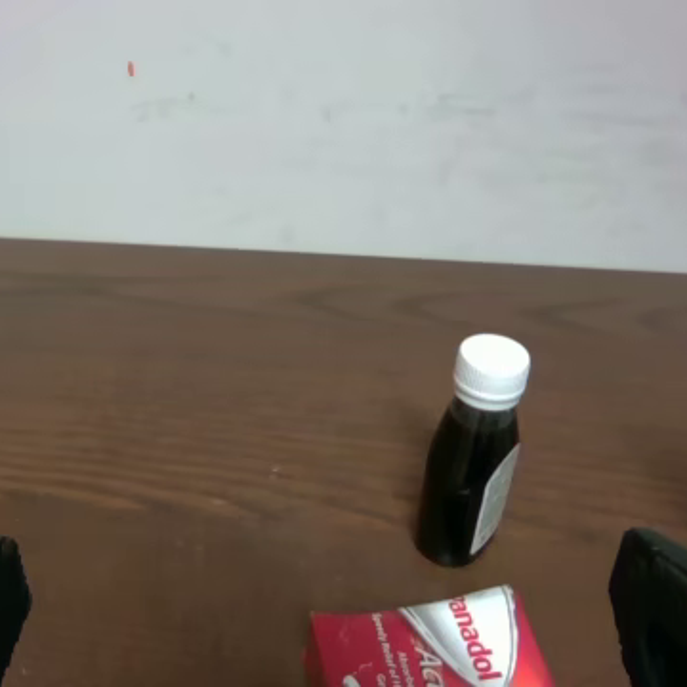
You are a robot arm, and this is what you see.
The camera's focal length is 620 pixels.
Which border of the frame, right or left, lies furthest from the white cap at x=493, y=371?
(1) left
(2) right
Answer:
1
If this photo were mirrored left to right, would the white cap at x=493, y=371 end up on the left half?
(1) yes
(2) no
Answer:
1
